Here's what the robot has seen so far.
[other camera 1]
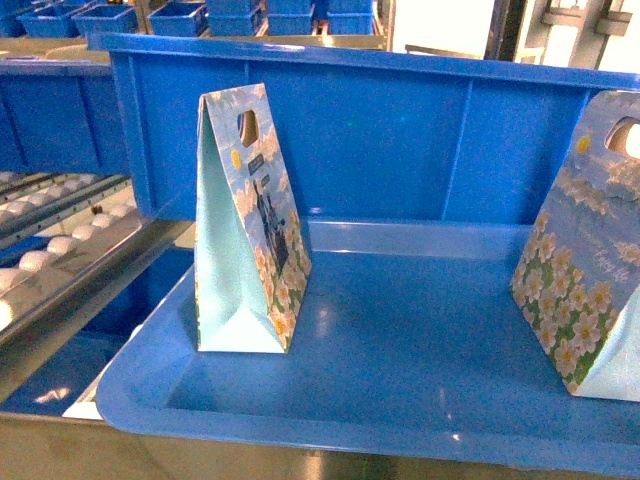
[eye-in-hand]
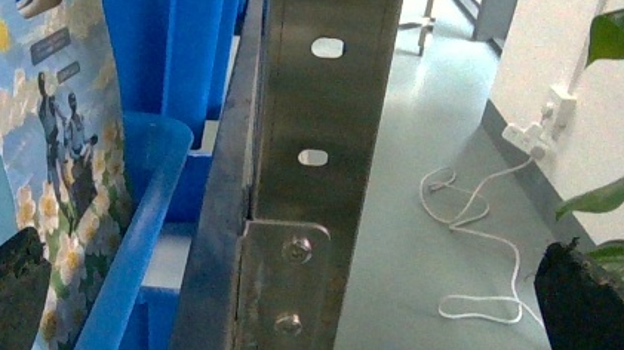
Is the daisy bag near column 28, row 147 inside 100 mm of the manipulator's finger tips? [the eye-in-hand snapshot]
no

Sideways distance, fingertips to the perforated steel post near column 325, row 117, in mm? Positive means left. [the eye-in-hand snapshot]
-22

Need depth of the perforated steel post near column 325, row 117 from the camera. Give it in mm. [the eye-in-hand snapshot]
238

